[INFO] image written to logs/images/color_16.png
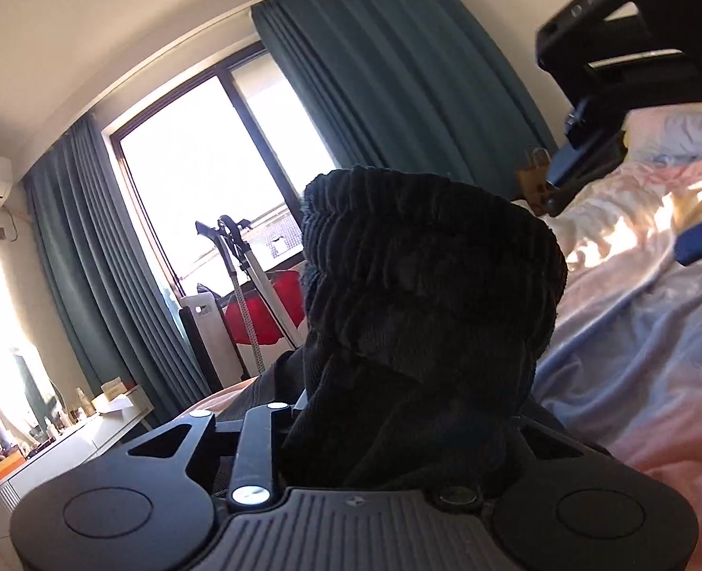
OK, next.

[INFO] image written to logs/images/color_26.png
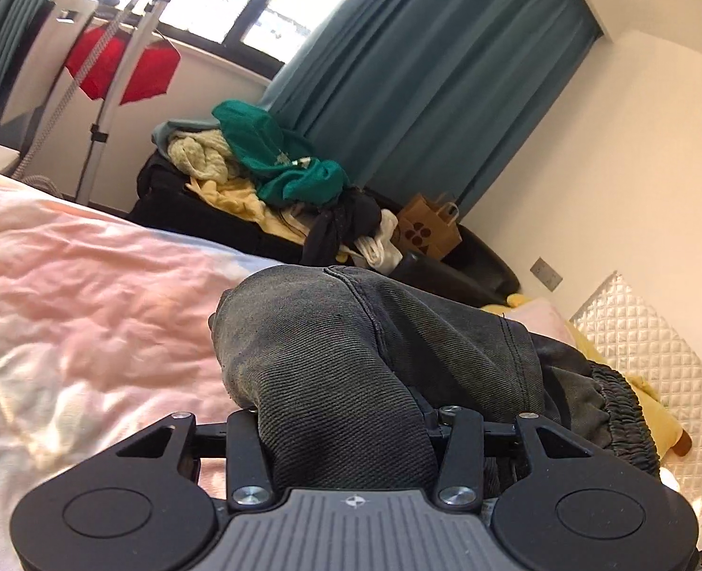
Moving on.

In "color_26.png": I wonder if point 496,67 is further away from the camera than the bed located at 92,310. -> Yes
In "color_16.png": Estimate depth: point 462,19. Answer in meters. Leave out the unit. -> 1.6
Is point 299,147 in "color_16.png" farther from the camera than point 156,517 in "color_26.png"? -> Yes
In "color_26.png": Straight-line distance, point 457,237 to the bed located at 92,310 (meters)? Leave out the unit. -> 1.5
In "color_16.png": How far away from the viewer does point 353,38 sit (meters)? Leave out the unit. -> 1.6
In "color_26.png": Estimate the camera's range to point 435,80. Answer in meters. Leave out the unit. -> 1.4
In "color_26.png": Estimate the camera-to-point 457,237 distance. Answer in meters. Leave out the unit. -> 1.6
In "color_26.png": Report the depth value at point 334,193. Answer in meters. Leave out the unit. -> 1.2
